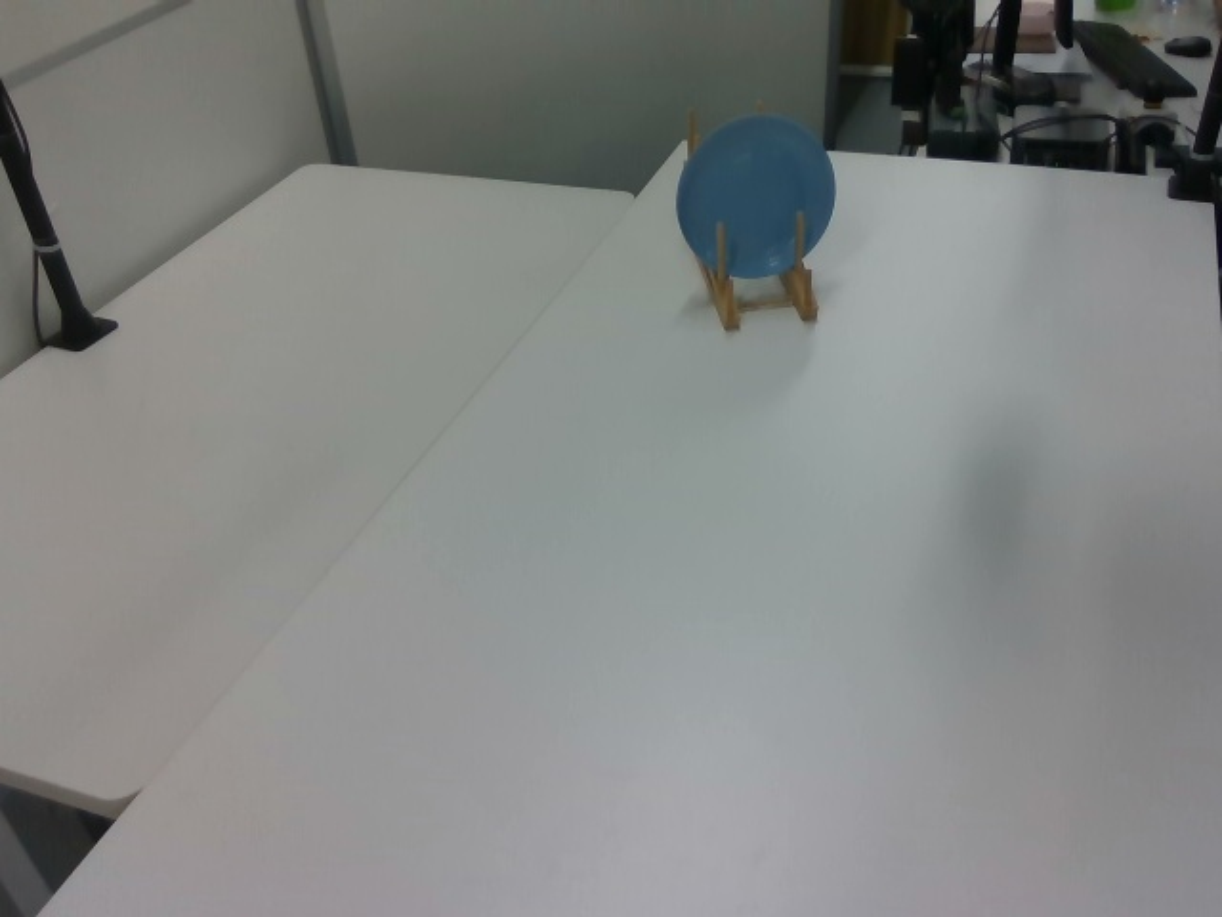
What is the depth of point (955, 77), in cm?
108.5
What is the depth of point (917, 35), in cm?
98.6
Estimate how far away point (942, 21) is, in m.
0.996
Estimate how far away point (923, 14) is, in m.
0.982
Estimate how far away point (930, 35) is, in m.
0.988
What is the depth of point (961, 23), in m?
1.017
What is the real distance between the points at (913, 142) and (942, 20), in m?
0.103
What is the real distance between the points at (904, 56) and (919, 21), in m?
0.036
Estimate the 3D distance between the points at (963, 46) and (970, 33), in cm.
3.8
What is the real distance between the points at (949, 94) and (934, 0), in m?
0.141
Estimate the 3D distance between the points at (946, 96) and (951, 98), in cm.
0.6
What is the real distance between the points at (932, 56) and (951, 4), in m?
0.046
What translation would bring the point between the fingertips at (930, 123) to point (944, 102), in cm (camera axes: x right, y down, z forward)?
2.0, -2.8, 2.7
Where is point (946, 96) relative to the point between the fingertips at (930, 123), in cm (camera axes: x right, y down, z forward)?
2.1, -3.2, 2.3
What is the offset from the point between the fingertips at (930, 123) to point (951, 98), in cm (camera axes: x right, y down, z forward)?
2.6, -3.0, 2.1
